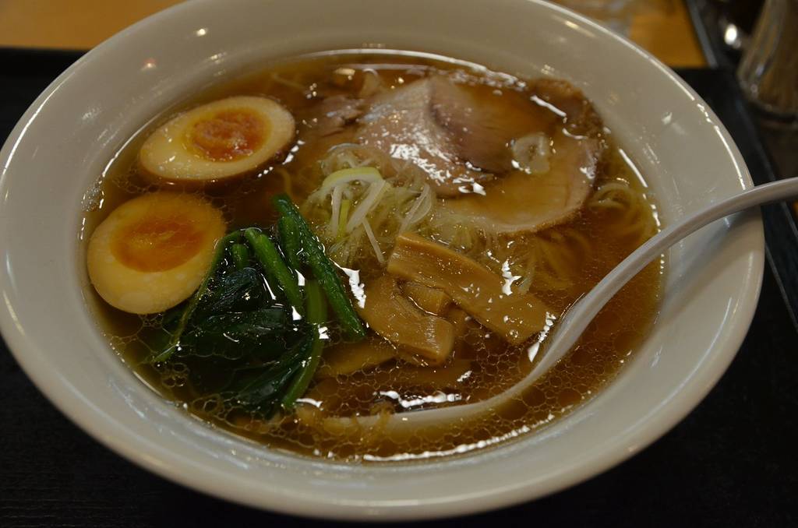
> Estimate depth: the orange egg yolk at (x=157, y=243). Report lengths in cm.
28.8
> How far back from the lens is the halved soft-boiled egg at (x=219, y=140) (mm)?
320
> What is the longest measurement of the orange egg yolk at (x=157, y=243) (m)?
0.029
